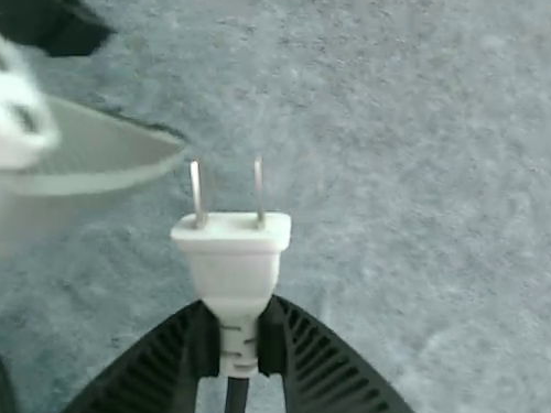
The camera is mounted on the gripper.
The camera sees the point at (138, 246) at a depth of 8.2 inches.
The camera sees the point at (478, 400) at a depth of 8.1 inches.
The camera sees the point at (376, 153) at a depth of 10.0 inches.
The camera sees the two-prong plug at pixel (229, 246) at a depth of 4.6 inches.
